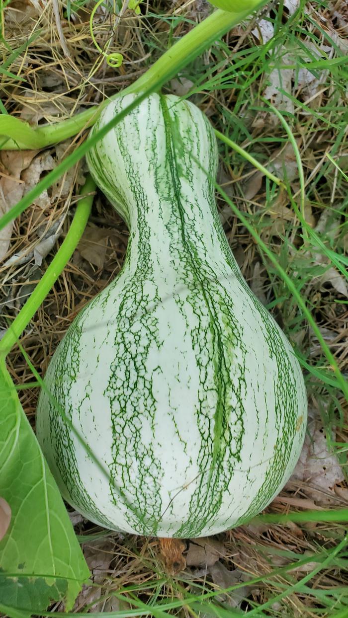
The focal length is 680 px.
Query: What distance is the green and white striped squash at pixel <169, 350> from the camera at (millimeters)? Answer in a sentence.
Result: The range from the camera to the green and white striped squash at pixel <169, 350> is 435 mm.
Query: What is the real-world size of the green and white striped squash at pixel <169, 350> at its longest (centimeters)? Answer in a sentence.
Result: The length of the green and white striped squash at pixel <169, 350> is about 29.0 cm.
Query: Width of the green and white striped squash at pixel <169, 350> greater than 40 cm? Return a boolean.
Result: false
